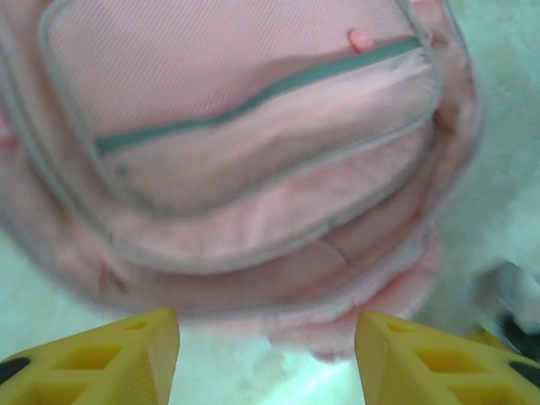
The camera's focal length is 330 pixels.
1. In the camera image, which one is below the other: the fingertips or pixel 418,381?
Pixel 418,381.
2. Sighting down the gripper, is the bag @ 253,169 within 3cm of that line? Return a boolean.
True
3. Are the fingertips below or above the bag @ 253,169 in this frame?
Below.
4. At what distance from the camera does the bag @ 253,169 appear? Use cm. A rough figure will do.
18cm.
